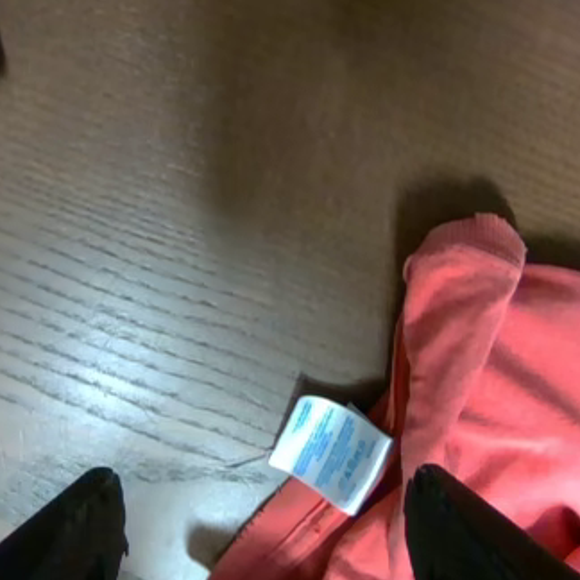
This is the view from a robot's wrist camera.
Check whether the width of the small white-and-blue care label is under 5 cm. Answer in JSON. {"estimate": true}
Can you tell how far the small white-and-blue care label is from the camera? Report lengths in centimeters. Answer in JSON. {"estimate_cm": 20.1}
